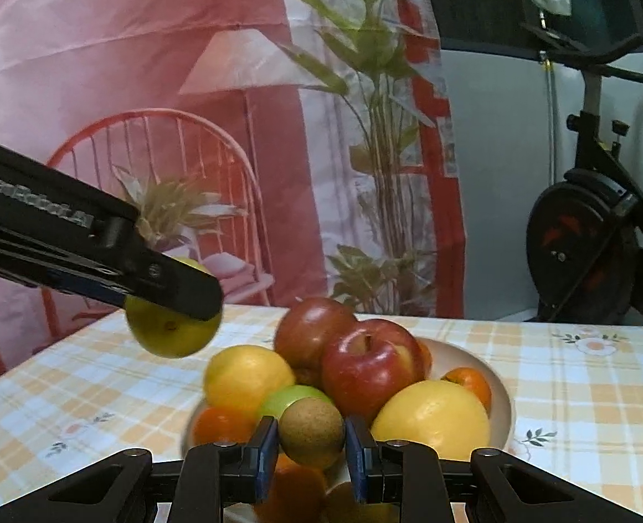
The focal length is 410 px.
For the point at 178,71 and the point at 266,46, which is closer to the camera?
the point at 178,71

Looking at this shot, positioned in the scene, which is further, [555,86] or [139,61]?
[555,86]

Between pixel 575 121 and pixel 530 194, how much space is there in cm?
42.2

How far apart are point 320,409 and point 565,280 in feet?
4.21

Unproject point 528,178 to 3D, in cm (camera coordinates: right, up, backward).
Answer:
(75.9, 33.3, -137.8)

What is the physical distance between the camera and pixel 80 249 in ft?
0.31

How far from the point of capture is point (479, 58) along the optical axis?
49.98 inches

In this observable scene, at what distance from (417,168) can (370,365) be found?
75.1 cm

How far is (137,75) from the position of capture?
23.58 inches

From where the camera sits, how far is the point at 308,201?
79.3cm

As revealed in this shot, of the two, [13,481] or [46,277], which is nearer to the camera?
[46,277]

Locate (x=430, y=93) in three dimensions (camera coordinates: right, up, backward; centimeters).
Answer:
(24.8, 39.4, -88.1)

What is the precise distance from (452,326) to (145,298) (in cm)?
30.7

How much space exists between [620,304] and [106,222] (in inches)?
49.62

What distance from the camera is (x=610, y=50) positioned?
0.65 metres

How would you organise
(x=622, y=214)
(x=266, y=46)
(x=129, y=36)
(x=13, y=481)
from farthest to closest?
1. (x=622, y=214)
2. (x=266, y=46)
3. (x=129, y=36)
4. (x=13, y=481)

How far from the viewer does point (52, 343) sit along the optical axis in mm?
598

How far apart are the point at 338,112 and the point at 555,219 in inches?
31.96

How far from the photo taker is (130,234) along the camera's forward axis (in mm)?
107

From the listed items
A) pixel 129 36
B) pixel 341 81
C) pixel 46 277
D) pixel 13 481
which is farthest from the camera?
pixel 341 81

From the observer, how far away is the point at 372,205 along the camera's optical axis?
857mm

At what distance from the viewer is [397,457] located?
0.09 metres

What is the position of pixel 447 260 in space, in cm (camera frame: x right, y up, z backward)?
(30.2, 0.9, -96.5)
